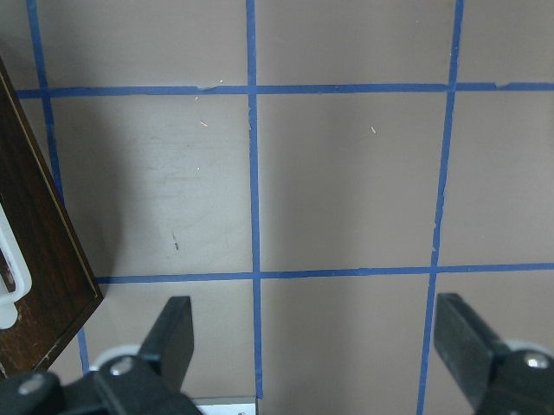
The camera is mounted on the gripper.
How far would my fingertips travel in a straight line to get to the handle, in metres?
Approximately 0.296 m.

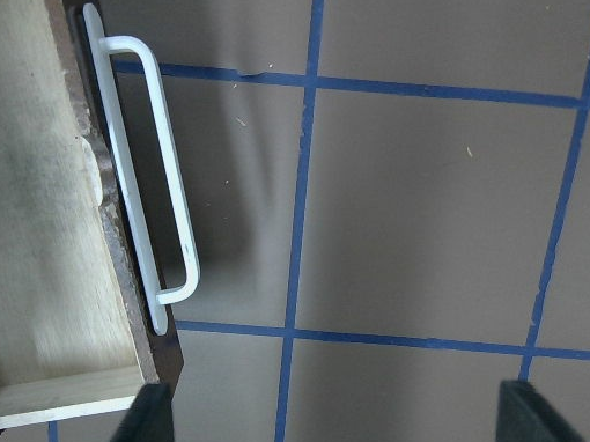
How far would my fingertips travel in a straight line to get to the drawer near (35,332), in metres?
Approximately 0.325 m.

